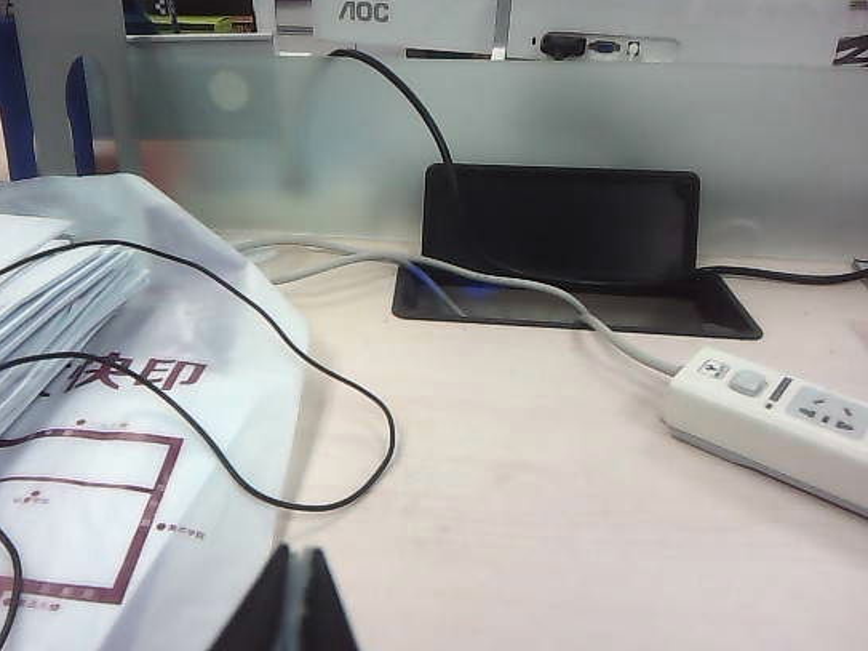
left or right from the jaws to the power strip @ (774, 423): right
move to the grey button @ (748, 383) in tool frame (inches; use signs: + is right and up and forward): [+8, -7, +10]
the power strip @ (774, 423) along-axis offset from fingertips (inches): 9
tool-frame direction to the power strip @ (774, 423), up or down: down
